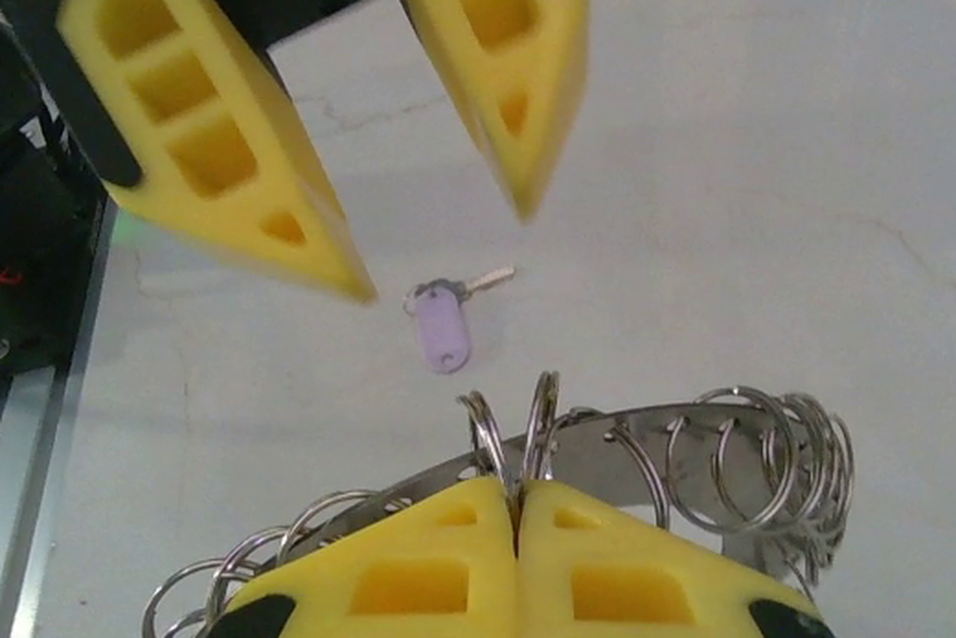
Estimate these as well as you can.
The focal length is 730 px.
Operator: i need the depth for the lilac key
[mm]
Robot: I'd estimate 358 mm.
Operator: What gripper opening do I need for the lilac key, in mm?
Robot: I'd put it at 23 mm.
